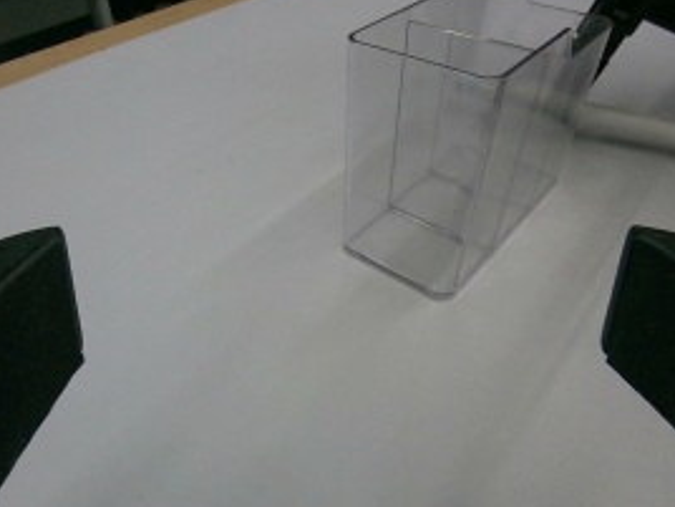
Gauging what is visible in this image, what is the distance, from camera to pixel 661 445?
0.194 meters

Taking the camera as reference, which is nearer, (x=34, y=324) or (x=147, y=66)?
(x=34, y=324)

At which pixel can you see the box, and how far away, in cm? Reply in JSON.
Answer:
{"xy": [459, 145], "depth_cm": 20.0}

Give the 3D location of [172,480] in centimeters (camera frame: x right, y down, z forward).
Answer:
(-5.6, 7.7, 18.0)

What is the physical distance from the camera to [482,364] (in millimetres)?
219

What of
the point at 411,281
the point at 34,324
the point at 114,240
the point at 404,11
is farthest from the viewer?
the point at 114,240

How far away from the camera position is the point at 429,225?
228mm

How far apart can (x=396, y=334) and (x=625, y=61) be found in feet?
1.136

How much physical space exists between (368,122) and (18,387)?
171mm

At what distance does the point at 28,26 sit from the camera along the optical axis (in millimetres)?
1662

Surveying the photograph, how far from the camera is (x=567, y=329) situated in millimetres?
234

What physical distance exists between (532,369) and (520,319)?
0.027m

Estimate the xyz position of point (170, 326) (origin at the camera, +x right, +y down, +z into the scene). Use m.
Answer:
(-0.073, 0.032, 0.233)

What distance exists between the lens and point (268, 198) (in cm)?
30.5

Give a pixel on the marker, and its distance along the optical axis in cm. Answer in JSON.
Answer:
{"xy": [635, 132], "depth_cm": 34.1}

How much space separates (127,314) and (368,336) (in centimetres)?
10.8

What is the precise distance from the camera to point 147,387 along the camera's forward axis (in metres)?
0.209

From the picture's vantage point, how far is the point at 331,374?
21.5cm

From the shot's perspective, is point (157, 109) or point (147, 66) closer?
point (157, 109)
